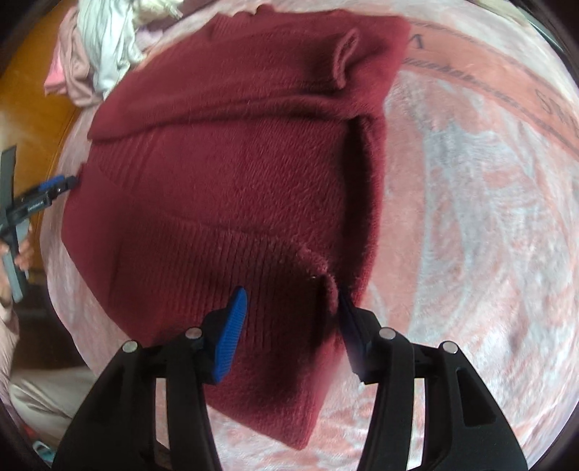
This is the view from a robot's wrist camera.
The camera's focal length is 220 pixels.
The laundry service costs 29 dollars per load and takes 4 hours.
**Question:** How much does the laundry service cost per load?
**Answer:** 29 dollars per load

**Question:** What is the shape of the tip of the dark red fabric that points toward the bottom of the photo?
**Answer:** It narrows to a blunt, pointed corner.

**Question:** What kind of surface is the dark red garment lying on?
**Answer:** It is lying on a pale pink and whitish patterned surface.

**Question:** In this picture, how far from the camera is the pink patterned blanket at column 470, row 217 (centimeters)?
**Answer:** 11.3

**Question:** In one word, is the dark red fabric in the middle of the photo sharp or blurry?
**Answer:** Sharp

